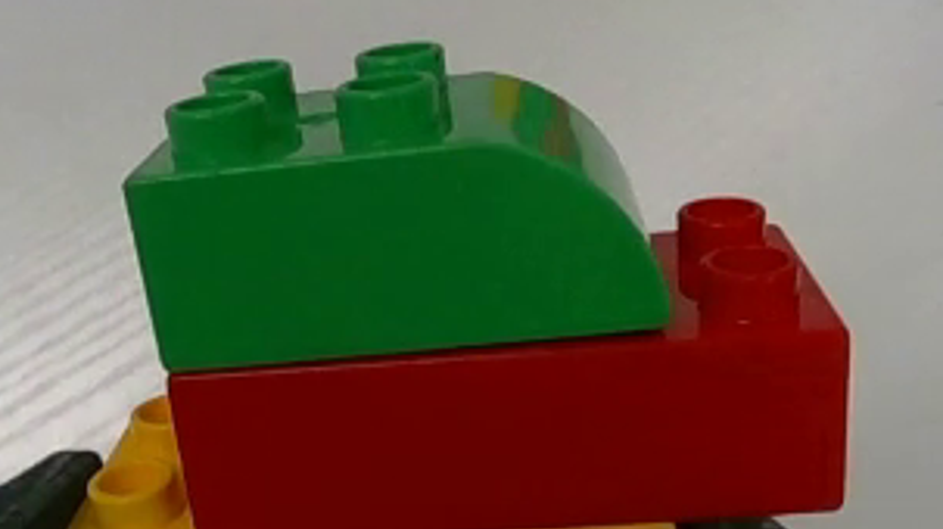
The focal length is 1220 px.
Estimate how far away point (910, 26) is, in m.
0.32
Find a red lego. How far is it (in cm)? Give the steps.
Position in the image: (714, 415)
Edges: (173, 399), (846, 350)
Size in the image = sqrt((846 - 173)**2 + (399 - 350)**2) = 675 px
Physical size ~ 6.2 cm
Depth = focal length * physical size / size in the image = 1220 * 6.2 / 675 = 11.2 cm
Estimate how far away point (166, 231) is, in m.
0.11
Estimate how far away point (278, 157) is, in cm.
10.7
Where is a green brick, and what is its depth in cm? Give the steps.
Position in the image: (415, 206)
Edges: (131, 225), (623, 179)
Size in the image = sqrt((623 - 131)**2 + (225 - 179)**2) = 494 px
Physical size ~ 4.4 cm
Depth = focal length * physical size / size in the image = 1220 * 4.4 / 494 = 10.9 cm
